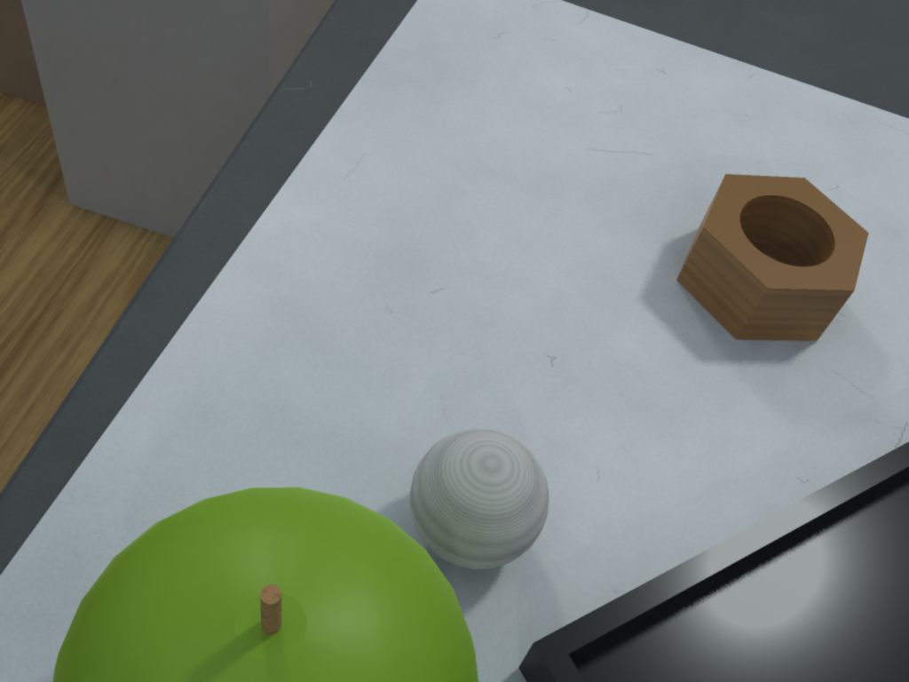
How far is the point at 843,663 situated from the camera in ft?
0.621

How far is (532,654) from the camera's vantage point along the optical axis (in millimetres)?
174

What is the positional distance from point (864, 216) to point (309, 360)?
16.7cm

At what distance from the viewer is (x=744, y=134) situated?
0.292m

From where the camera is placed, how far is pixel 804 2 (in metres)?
0.348

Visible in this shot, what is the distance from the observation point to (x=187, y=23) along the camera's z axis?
1132mm

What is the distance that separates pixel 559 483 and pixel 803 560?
0.053 m

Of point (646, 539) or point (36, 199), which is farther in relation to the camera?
point (36, 199)

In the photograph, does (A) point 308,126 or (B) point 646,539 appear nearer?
(B) point 646,539

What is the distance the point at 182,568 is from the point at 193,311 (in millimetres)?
104

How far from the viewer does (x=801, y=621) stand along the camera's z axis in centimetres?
19.4

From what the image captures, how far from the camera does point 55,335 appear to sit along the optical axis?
131.3cm

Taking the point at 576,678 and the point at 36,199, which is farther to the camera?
the point at 36,199

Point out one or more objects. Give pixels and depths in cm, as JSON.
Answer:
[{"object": "ball", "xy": [479, 498], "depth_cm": 17.4}]

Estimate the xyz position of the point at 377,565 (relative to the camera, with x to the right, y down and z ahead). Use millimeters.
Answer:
(-11, 31, 133)

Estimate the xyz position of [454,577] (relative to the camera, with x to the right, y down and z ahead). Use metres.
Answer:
(0.000, 0.047, 0.192)

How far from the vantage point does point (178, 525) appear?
0.448 ft
